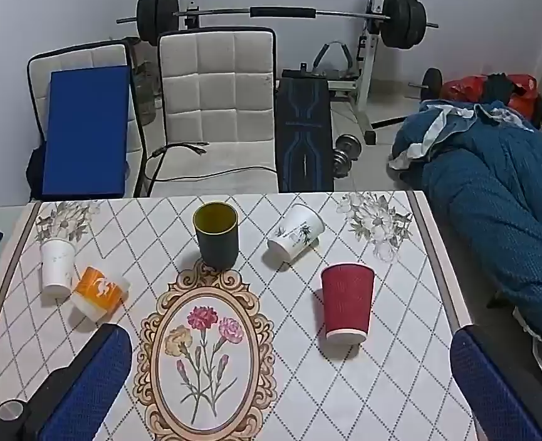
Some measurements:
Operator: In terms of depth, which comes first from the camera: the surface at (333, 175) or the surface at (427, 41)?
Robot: the surface at (333, 175)
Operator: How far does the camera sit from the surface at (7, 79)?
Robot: 3.2 feet
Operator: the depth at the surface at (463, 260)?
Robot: 5.0 feet
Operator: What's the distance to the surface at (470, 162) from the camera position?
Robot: 4.8 feet
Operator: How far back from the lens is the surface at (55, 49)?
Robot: 4.2 feet
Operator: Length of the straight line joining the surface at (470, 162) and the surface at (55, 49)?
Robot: 5.9 feet
